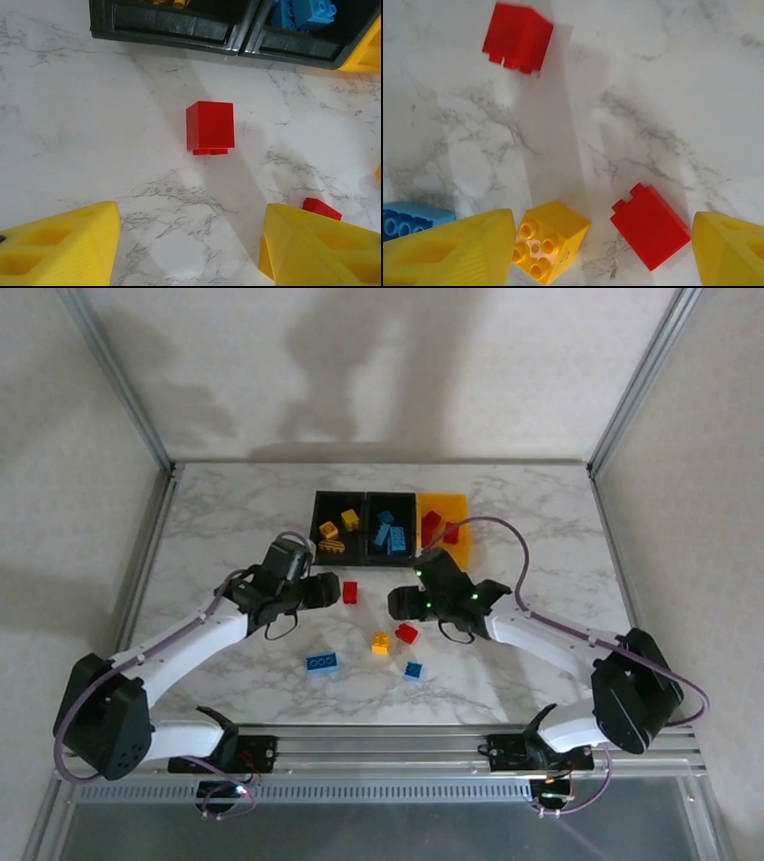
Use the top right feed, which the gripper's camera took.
How far from the camera would you say the yellow brick near [550, 239] is? Use a full sentence.
=> The range from the camera to the yellow brick near [550, 239] is 6.2 in.
dist the yellow brick near [550, 239] to the red brick near [517, 37]? Use a full sentence.
=> Measured in 3D, the distance from the yellow brick near [550, 239] to the red brick near [517, 37] is 5.1 in.
the red brick near [517, 37] broader than 3 in
=> no
